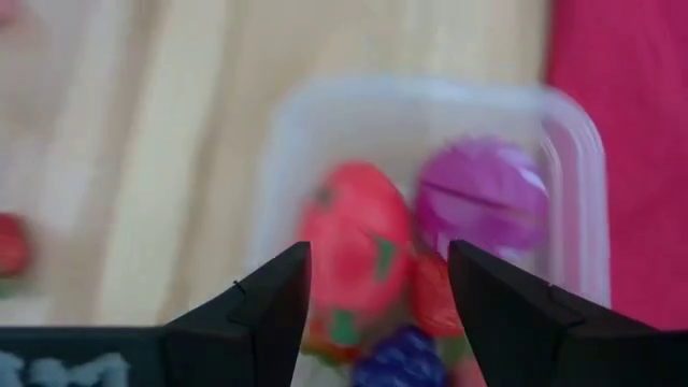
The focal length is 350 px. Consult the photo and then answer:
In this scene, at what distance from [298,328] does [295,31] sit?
17.1 centimetres

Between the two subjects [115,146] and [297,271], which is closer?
[297,271]

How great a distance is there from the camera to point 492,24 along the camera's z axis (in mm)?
192

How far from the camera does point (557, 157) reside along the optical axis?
0.175 meters

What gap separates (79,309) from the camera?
17.9cm

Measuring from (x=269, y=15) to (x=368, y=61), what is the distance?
66 millimetres

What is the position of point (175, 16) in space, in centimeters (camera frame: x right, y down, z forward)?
(-10.2, -10.7, 20.6)

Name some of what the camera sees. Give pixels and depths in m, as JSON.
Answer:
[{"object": "red strawberry", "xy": [355, 247], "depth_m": 0.127}, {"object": "tub", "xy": [431, 108], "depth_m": 0.186}]

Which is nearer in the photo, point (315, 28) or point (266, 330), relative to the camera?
point (266, 330)

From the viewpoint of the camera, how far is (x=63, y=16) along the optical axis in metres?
0.212

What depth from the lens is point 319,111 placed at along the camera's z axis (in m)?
0.190

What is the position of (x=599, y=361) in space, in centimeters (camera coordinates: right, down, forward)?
(3.7, 2.4, 5.0)

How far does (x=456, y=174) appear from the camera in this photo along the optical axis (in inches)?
5.34

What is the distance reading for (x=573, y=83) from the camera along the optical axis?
177 mm

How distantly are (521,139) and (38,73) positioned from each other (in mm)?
279

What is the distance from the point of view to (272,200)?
182 millimetres

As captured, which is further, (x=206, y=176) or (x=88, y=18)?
(x=88, y=18)

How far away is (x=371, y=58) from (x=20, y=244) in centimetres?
20.9
